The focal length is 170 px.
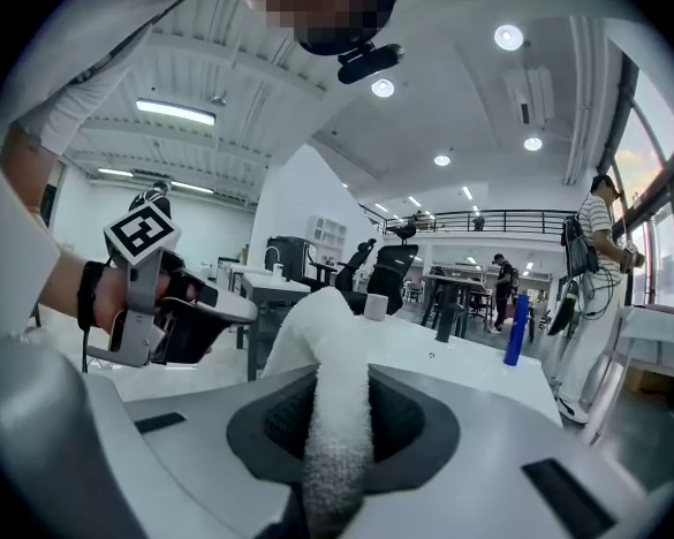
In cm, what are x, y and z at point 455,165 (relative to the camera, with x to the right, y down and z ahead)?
(367.4, -332.5, 431.1)

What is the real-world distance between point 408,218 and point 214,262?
749.3cm

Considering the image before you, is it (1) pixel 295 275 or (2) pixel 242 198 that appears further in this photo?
(2) pixel 242 198

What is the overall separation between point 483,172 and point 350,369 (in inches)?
263.92

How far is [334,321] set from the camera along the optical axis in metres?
0.107

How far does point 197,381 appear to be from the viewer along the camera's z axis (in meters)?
1.014

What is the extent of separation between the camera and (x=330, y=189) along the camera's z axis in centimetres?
422.8

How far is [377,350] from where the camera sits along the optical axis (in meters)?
0.416

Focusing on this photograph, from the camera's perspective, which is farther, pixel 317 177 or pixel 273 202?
pixel 317 177

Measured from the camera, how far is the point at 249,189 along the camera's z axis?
4618mm

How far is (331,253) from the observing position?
14.549ft

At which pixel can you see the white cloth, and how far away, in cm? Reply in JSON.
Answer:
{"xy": [331, 359], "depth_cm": 9.3}

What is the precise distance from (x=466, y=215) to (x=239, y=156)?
6.947 metres

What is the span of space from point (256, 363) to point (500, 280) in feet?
13.475

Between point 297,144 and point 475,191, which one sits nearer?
point 297,144

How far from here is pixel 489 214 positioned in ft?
14.894

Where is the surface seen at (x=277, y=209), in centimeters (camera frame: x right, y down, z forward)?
(-115.6, -116.6, 317.8)

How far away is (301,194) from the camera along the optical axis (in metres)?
3.579
